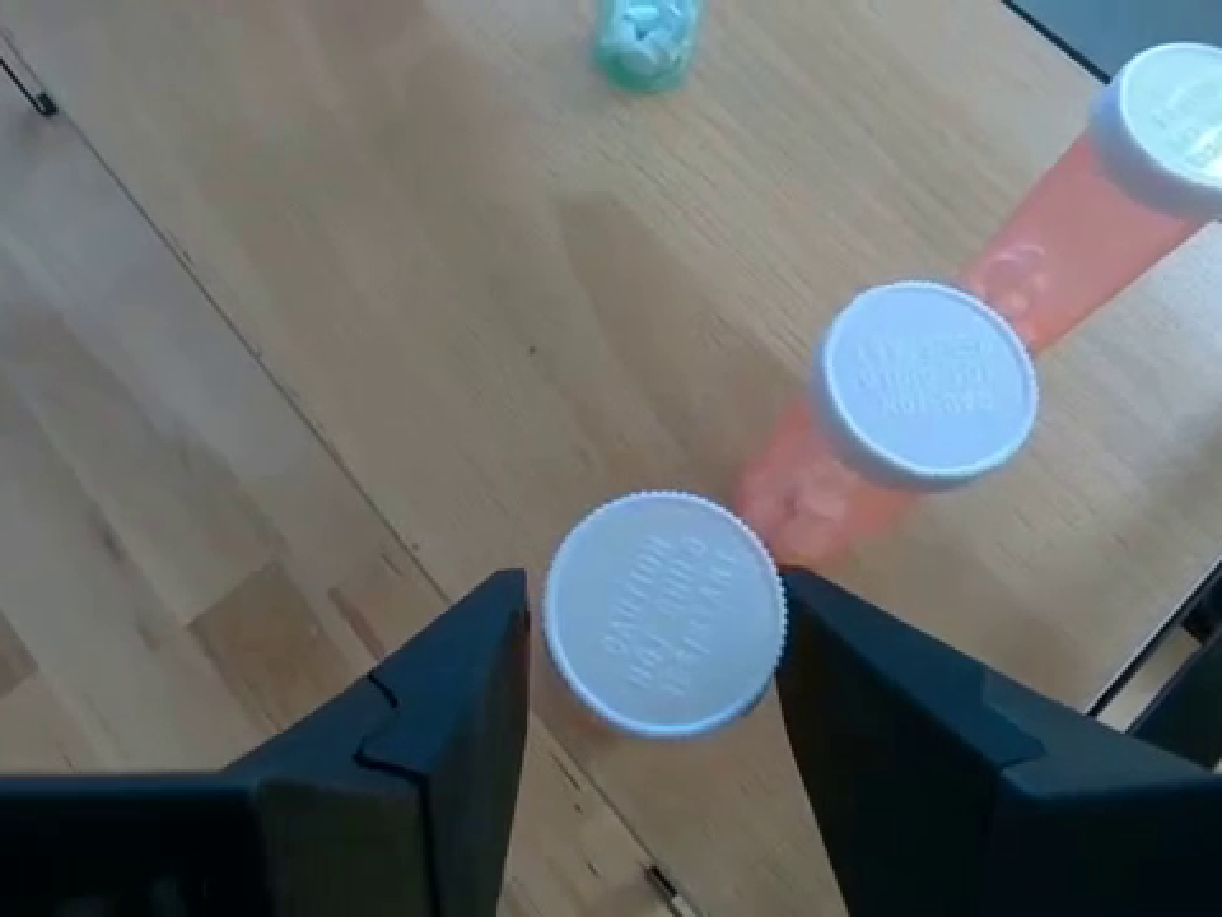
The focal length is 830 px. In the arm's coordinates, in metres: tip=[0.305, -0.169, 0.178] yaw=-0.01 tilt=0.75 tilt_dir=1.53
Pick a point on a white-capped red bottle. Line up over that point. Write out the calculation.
White-capped red bottle: pixel (668, 612)
Spot straight below the gripper: (663, 600)
Offset right in the picture ≈ -0.002 m
Offset up in the picture ≈ -0.006 m
Picture right, in the arm's axes = (cos(yaw), sin(yaw)) = (cos(-0.01), sin(-0.01)) = (1.000, -0.010)
Picture up, in the arm's axes = (-sin(yaw), cos(yaw)) = (0.010, 1.000)
Move = offset right * picture right + offset up * picture up = -0.002 * (1.000, -0.010) + (-0.006) * (0.010, 1.000) = (-0.002, -0.006) m
New position = tip + move = (0.305, -0.169) + (-0.002, -0.006) = (0.303, -0.175) m
Length of the move = sqrt((-0.002)^2 + (-0.006)^2) = 0.006 m
Lined up to begin with (within 0.02 m)? 0.006 < 0.02, so yes
